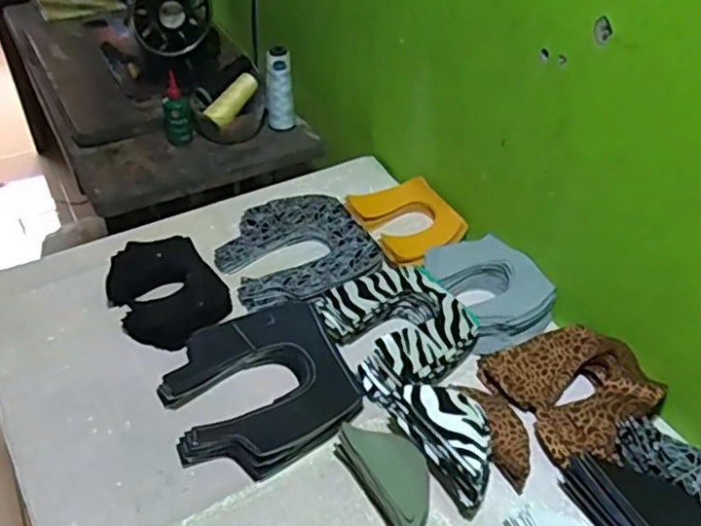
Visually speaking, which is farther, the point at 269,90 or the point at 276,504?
the point at 269,90

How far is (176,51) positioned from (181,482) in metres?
0.725

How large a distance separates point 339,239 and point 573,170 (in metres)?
0.304

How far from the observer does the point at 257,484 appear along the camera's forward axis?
0.621 meters

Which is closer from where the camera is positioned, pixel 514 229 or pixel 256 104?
pixel 514 229

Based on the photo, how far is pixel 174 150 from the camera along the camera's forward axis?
1.077m

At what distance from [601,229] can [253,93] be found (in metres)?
0.612

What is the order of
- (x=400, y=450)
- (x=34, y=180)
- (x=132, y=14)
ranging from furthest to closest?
(x=34, y=180)
(x=132, y=14)
(x=400, y=450)

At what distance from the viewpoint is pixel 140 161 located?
3.325ft

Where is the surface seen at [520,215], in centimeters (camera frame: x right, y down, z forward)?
(20.5, -5.7, 79.9)

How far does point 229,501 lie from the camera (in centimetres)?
60.7

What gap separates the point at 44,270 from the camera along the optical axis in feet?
2.664

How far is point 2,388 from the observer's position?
27.26 inches

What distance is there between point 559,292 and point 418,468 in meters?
0.301

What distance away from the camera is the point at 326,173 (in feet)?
3.259

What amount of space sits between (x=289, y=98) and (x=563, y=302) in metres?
0.561

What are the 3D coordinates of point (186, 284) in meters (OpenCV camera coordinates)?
(-0.199, 0.027, 0.783)

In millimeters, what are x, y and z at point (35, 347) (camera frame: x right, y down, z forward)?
(-362, 97, 735)

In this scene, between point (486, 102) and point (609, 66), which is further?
point (486, 102)

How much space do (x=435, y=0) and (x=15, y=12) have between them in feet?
3.459

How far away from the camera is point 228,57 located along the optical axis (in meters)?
1.169

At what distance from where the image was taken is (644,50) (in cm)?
56.8

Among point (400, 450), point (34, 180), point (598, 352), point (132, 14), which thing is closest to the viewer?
point (400, 450)
